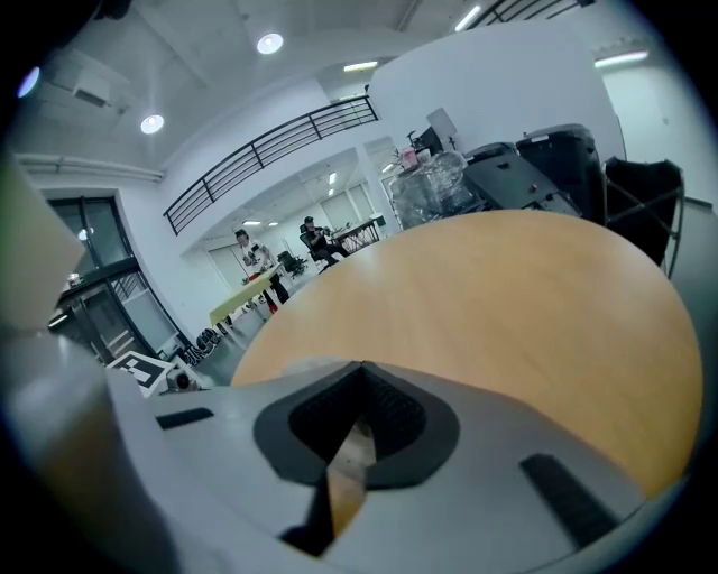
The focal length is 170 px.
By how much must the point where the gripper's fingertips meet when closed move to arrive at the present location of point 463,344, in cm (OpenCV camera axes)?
(13.5, 2.6, 7.8)

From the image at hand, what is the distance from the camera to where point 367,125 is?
3.045 meters

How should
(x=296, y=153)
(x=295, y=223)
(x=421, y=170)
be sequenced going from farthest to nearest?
(x=295, y=223) → (x=296, y=153) → (x=421, y=170)

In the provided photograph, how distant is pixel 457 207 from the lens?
1081 millimetres

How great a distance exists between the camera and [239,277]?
18.522ft

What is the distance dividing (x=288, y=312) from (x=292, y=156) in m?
4.022

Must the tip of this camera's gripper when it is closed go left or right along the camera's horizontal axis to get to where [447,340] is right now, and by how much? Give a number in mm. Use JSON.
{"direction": "right", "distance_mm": 121}

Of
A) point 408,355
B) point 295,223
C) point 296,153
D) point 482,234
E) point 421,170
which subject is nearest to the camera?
point 408,355

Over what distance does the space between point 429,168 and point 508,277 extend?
1.121 m

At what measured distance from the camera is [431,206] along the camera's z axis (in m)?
1.147

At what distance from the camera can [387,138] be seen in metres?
3.293

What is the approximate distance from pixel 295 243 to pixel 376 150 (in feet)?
15.275

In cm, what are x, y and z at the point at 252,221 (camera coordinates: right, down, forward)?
(-356.7, -200.0, 489.3)

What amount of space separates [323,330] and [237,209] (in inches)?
173.14

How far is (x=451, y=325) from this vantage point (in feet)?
0.719

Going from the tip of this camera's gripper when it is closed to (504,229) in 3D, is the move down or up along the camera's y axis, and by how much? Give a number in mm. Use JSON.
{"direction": "up", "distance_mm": 202}

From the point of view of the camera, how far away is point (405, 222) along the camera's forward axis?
1.461 m

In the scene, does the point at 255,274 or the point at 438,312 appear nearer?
the point at 438,312

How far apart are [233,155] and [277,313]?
462.4 centimetres

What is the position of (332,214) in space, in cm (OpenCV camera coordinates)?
(-110.7, -266.0, 640.7)

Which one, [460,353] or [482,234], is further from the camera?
[482,234]

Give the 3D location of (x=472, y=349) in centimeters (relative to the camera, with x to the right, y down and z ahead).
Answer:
(13.4, 8.1, 17.2)

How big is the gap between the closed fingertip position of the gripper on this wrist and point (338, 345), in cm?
19.4

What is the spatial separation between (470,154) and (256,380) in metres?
2.097

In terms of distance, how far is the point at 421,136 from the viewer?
2.042 m

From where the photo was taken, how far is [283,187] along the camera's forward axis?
12.050 ft

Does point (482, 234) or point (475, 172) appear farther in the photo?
point (475, 172)
